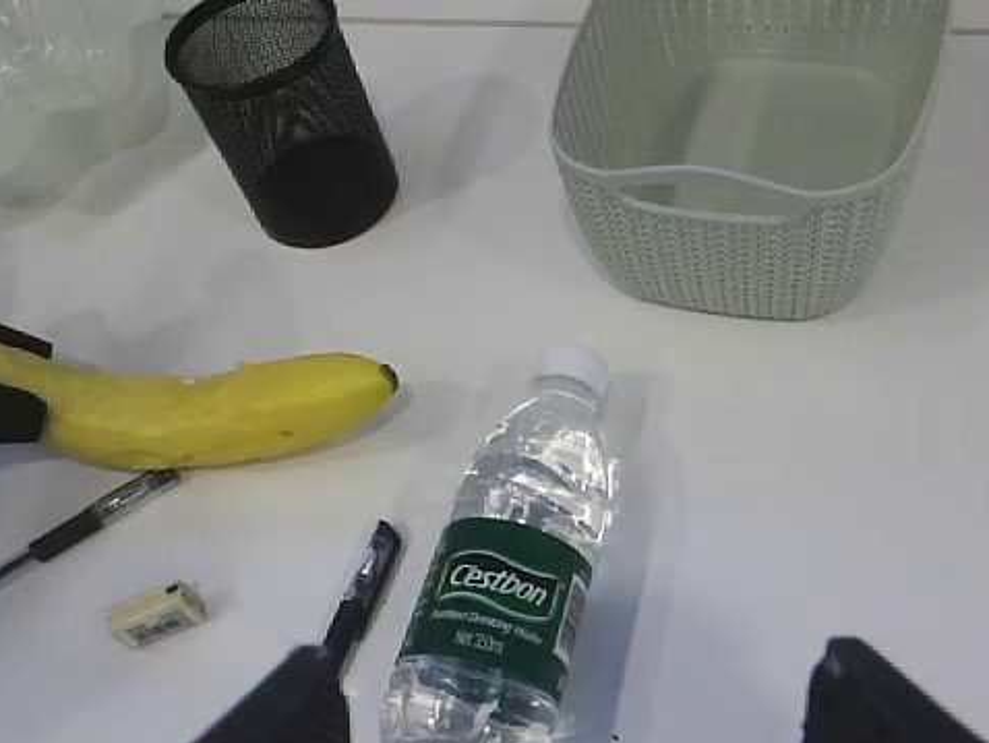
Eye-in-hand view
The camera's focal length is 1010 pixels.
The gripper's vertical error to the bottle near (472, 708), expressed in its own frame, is 0.141 m down.
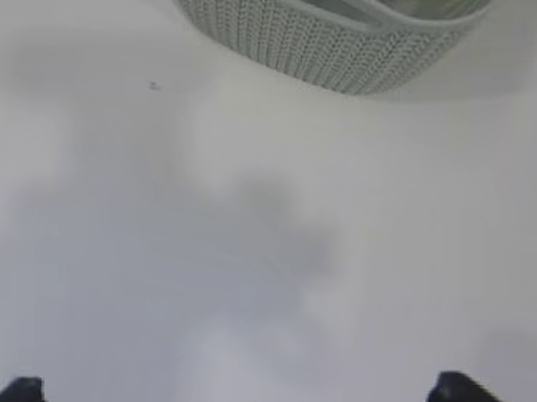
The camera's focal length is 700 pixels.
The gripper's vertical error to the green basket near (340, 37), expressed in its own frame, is 0.033 m up.
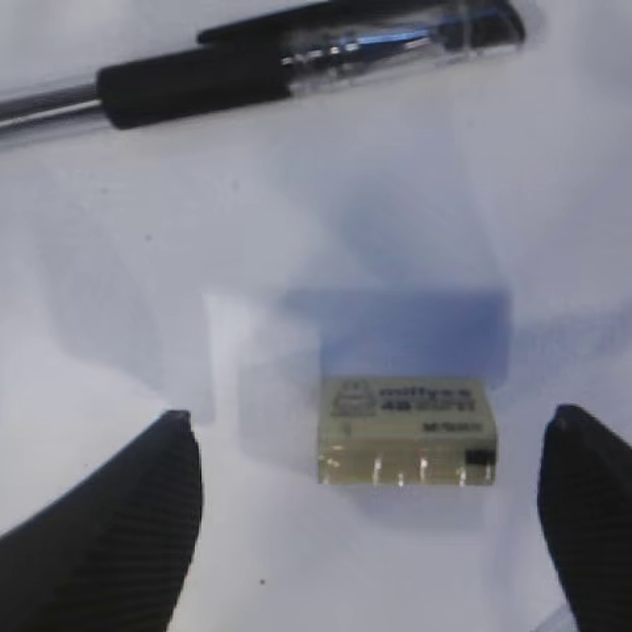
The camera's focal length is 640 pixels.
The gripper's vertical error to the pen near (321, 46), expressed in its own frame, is 0.066 m up.
